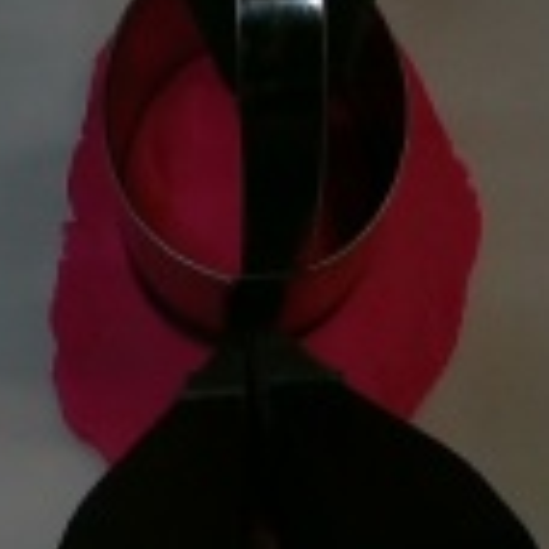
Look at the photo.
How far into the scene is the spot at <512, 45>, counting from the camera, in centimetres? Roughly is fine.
17 centimetres
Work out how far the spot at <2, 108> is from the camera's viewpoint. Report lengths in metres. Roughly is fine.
0.16 metres
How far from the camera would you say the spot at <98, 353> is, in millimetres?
136 millimetres
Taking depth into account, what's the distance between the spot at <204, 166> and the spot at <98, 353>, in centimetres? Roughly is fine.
3 centimetres
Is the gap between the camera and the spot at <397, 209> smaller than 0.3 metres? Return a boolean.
True
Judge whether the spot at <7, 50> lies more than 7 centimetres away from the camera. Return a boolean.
True
